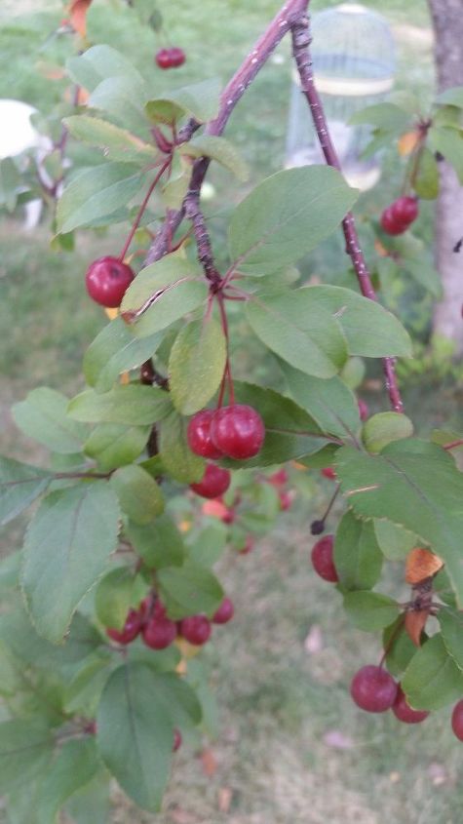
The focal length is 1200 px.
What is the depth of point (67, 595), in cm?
35.3
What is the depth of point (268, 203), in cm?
35.3
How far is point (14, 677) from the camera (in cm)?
50.9
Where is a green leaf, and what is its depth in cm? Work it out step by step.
Location: (66, 552)
Edges: (39, 632), (94, 482)
Apparent size = sqrt((94 - 39)**2 + (632 - 482)**2) = 160 px
Actual size ~ 4.9 cm
Depth = focal length * actual size / apparent size = 1200 * 4.9 / 160 = 36.8 cm
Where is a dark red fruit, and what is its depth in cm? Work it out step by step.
Location: (238, 431)
Edges: (219, 409), (256, 453)
Apparent size = sqrt((256 - 219)**2 + (453 - 409)**2) = 57 px
Actual size ~ 1.7 cm
Depth = focal length * actual size / apparent size = 1200 * 1.7 / 57 = 35.8 cm
